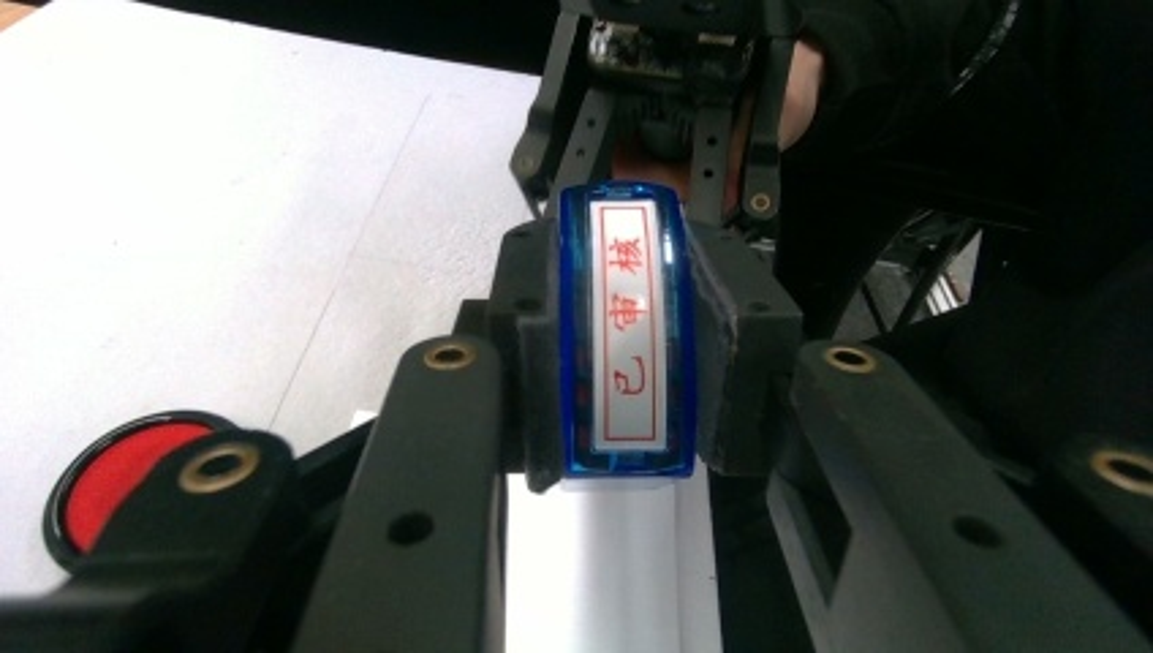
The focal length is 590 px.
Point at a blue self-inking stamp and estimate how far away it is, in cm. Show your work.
Location: (626, 278)
Opposite edges: (628, 183), (628, 474)
Size in the image = 474 - 183 = 291 px
True size ≈ 4.5 cm
Depth = focal length * true size / size in the image = 590 * 4.5 / 291 = 9.1 cm
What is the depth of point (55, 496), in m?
0.214
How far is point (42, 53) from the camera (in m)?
0.411
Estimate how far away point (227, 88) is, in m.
0.419
